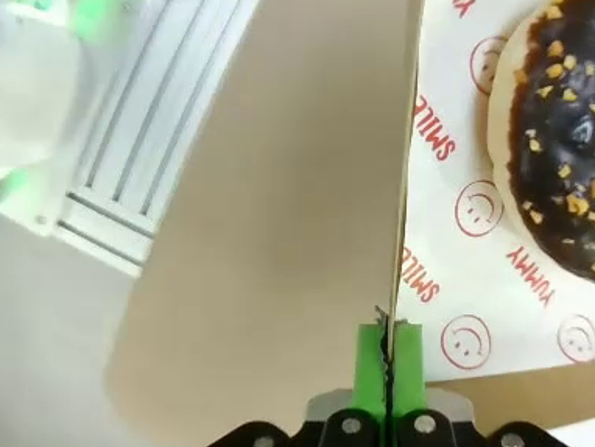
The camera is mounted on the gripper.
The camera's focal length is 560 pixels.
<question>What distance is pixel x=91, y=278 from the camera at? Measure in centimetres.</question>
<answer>135.8 centimetres</answer>
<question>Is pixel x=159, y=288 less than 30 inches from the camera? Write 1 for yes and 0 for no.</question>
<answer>1</answer>
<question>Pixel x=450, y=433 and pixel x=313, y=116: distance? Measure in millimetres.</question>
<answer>278 millimetres</answer>
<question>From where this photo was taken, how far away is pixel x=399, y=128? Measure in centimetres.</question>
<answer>35.3 centimetres</answer>
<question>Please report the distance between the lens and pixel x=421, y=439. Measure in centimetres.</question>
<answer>9.7 centimetres</answer>
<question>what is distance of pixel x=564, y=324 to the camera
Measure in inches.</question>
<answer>6.6 inches</answer>
